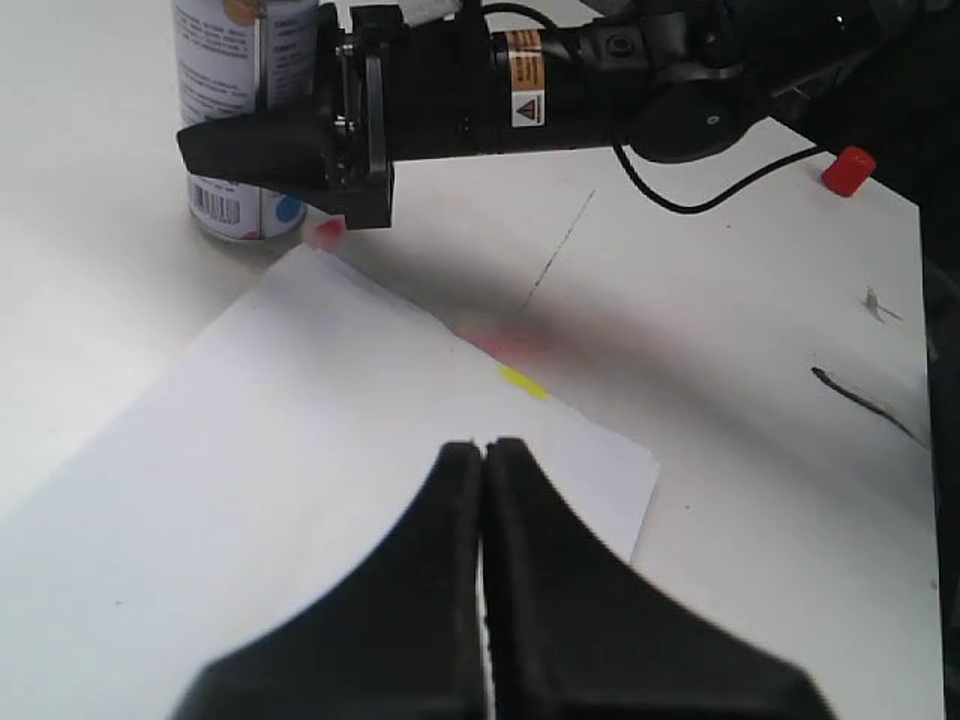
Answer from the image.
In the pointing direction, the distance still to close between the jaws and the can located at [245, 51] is 24 cm.
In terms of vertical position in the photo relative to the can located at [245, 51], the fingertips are further down.
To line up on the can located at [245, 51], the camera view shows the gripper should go up.
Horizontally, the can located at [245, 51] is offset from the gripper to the left.
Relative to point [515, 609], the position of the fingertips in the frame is higher.
